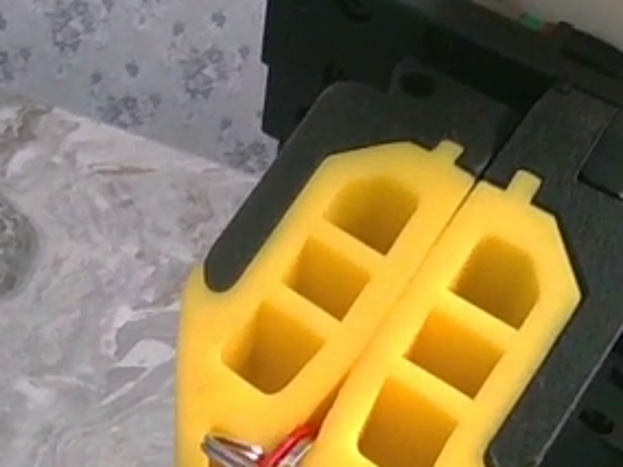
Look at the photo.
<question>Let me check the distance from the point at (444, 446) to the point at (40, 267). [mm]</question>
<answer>419 mm</answer>
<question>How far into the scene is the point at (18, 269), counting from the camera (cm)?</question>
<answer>Estimated at 48.0 cm.</answer>
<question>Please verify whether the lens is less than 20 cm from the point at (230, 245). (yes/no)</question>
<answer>Yes.</answer>
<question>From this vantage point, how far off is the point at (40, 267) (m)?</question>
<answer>Depth: 0.488 m.</answer>
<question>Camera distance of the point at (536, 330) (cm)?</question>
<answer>Looks like 10.9 cm.</answer>
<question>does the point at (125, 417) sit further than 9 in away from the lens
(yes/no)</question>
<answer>Yes.</answer>
